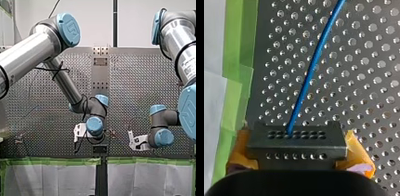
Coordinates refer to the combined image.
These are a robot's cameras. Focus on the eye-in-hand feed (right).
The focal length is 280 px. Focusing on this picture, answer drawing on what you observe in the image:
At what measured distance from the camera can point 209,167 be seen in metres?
0.472

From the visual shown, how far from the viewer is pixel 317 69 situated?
0.371m

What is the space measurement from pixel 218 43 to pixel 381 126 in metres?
0.259

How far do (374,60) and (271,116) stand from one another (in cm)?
16.5

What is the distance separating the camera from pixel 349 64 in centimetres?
35.4

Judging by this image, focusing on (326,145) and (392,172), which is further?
(392,172)

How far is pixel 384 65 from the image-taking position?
341 mm

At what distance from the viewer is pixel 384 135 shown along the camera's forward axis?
35.9 centimetres

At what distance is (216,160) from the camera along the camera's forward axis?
0.462 metres

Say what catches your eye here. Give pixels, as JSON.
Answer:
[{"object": "blue cable", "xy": [317, 59]}]

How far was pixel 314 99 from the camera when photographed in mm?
380

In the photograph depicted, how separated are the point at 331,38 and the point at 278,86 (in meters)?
0.100

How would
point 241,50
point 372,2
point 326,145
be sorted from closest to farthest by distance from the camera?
1. point 326,145
2. point 372,2
3. point 241,50

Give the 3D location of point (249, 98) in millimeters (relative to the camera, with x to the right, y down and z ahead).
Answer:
(-79, 1, 414)

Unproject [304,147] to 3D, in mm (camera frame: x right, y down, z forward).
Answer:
(1, 20, 112)

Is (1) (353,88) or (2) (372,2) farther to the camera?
(1) (353,88)

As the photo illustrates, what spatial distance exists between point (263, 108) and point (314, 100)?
3.15 inches

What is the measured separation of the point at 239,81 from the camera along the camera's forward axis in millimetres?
413
